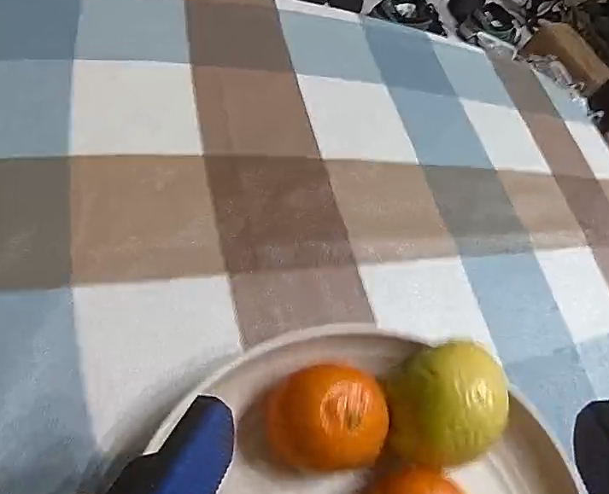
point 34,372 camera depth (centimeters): 17.0
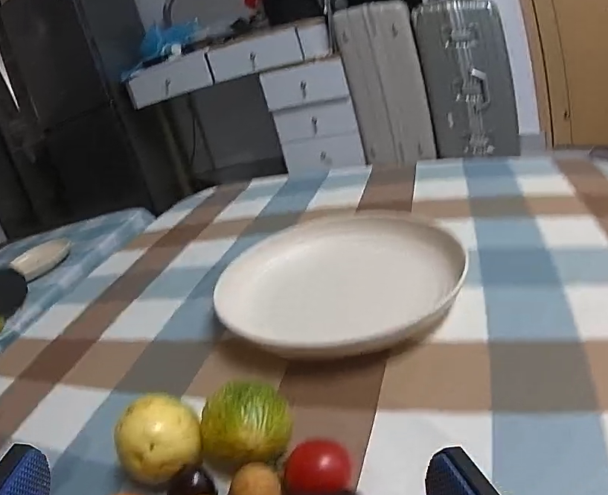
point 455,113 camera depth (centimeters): 167.0
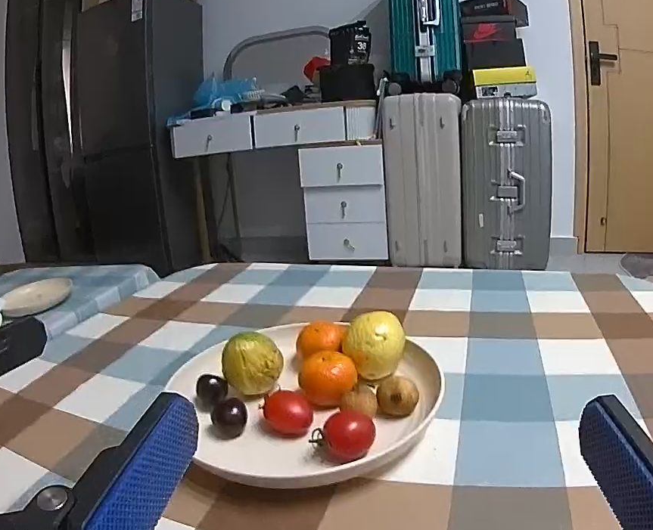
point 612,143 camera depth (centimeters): 188.8
